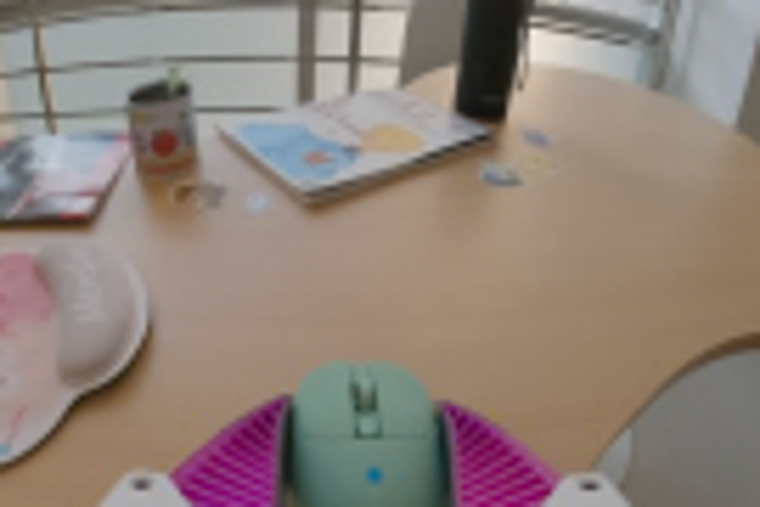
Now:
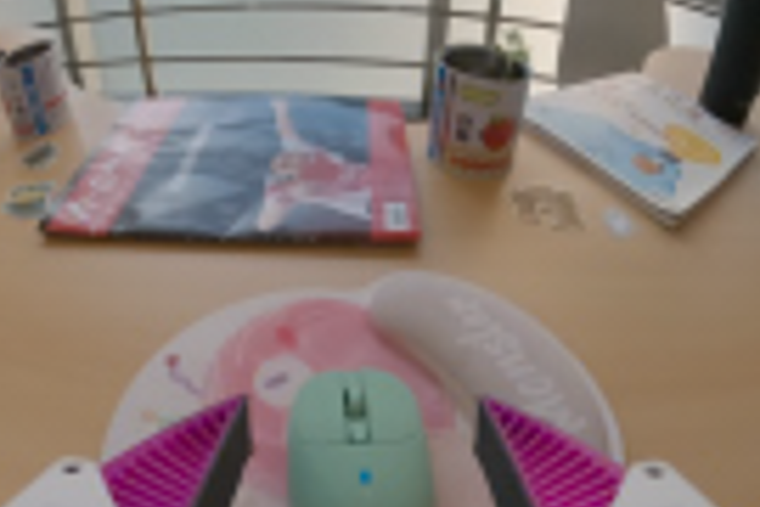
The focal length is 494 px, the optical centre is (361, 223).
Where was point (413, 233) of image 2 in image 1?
[90, 215]
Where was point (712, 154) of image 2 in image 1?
[413, 145]
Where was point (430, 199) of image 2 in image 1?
[119, 195]
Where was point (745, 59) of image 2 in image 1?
[484, 55]
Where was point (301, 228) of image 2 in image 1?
[26, 214]
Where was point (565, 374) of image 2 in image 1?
[116, 289]
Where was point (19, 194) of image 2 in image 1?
out of view
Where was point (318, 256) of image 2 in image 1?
[32, 231]
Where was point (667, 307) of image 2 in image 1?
[260, 260]
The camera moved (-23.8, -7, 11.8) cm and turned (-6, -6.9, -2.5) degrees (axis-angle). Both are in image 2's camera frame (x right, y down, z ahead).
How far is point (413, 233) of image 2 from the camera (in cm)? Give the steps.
In image 1: (90, 215)
Lens distortion: too large to triangulate
Depth: about 32.0 cm
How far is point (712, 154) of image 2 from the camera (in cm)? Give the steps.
In image 1: (413, 145)
Lens distortion: too large to triangulate
Depth: about 41.6 cm
